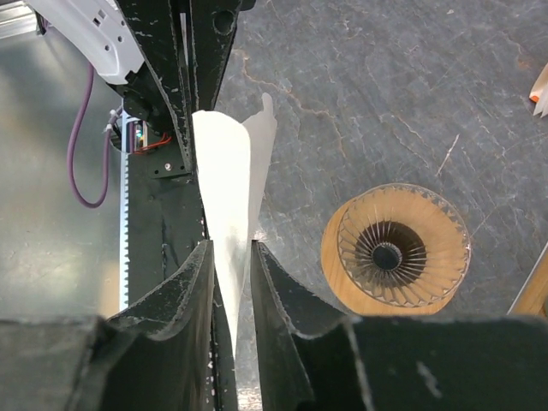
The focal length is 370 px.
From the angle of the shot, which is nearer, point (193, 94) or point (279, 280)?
point (279, 280)

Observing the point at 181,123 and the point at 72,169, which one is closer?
the point at 181,123

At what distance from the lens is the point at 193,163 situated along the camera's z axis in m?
0.18

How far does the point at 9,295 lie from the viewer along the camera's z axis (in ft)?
1.68

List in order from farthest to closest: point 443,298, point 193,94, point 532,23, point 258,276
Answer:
point 532,23 > point 443,298 > point 193,94 > point 258,276

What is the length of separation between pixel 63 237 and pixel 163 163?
19.1 centimetres

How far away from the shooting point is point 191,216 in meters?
0.52

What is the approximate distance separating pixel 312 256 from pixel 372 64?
0.986 feet

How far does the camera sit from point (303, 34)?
1.945ft

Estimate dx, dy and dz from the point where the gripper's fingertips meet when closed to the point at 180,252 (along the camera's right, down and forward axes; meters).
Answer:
(-0.114, 0.047, 0.358)

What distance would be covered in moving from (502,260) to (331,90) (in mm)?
315

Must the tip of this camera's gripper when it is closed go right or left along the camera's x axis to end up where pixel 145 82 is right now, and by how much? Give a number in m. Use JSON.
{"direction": "left", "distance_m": 0.136}

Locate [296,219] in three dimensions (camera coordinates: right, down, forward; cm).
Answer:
(2.9, 1.9, 50.6)

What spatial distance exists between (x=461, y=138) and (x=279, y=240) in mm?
278

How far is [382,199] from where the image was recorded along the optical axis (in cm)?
35.4

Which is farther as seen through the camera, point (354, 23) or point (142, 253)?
point (354, 23)

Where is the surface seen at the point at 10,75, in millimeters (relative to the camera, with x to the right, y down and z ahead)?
(-492, -243, 639)

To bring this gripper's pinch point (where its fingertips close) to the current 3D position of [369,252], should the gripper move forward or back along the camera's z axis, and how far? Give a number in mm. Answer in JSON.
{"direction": "forward", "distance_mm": 201}

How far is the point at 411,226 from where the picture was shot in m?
0.34

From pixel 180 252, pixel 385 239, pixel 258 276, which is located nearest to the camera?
pixel 258 276

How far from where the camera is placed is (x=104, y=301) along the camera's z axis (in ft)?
1.62

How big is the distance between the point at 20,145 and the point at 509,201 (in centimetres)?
74.0

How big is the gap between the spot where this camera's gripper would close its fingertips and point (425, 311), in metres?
0.24

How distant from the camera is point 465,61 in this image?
0.55m

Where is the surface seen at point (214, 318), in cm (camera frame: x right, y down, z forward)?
(-8.0, 15.1, 48.4)

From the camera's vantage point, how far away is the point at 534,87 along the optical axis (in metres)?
0.52

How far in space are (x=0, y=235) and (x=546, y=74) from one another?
0.81 meters
